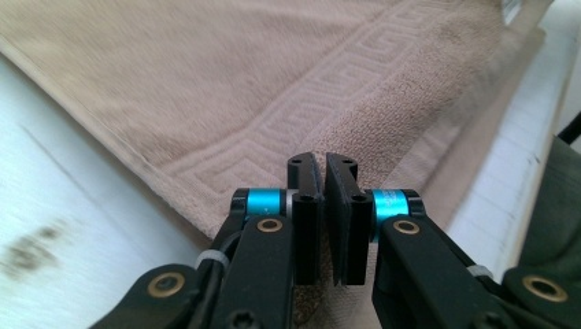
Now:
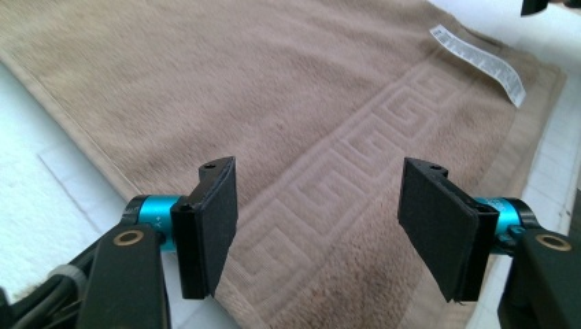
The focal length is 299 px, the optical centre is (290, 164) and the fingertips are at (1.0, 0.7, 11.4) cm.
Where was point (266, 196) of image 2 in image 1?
[237, 137]
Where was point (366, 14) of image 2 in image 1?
out of view
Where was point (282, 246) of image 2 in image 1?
[252, 171]
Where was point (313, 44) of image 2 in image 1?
[284, 4]
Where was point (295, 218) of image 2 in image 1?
[265, 150]
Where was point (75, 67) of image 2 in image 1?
[51, 38]
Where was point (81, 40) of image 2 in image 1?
[55, 14]
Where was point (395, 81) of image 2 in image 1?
[372, 21]
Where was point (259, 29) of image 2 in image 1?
out of view
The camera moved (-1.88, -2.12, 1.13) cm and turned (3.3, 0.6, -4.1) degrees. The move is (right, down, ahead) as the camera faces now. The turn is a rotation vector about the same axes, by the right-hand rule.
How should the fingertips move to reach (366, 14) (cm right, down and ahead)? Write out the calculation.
Same point in image 1: out of view, so can't triangulate
Estimated depth ~ 30.1 cm
Right of the camera ~ 7.7 cm
Down from the camera ~ -15.3 cm
Offset = (right, down, depth) - fingertips = (7.7, -15.3, 30.1) - (1.0, 0.7, 11.4) = (6.7, -16.0, 18.7) cm
Would the fingertips close on that exact spot? no
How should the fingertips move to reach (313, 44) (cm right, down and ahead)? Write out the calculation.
Same point in image 1: (284, 4)
Lens distortion: small
With the camera's turn undone = (284, 4) rotated by (-3.3, -0.6, 4.1) degrees = (292, 25)
Parallax in x = 292 - 313 = -21 px
Pixels from centre = 292 - 290 = 2 px
Depth = (focal length * move right - pixels from centre * move ahead) / parallax = (299 * (-1.88) - 2 * 1.13) / (-21) = (-562.12 - 2.26) / (-21) = -564.38 / (-21) = 26.9 cm
Right of the camera = (x - centre x) * depth / focal length = (313 - 290) * 26.9 / 299 = 2.1 cm
Down from the camera = (y - centre y) * depth / focal length = (44 - 164) * 26.9 / 299 = -10.8 cm
Offset = (right, down, depth) - fingertips = (2.1, -10.8, 26.9) - (1.0, 0.7, 11.4) = (1.1, -11.5, 15.5) cm
Would the fingertips close on that exact spot? no
